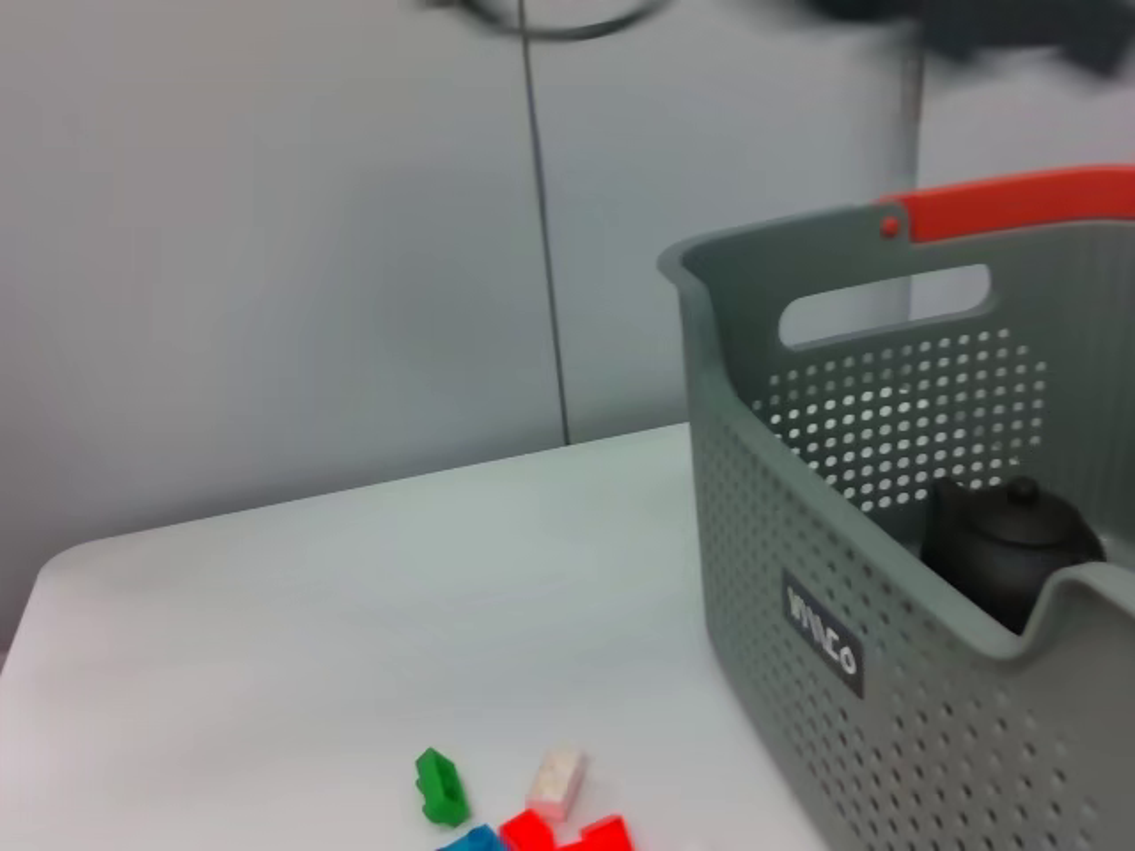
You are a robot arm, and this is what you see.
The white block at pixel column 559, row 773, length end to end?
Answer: About 1.2 in.
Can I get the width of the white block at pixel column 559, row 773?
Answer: Something like 0.7 in.
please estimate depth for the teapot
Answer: 19.4 in or so.
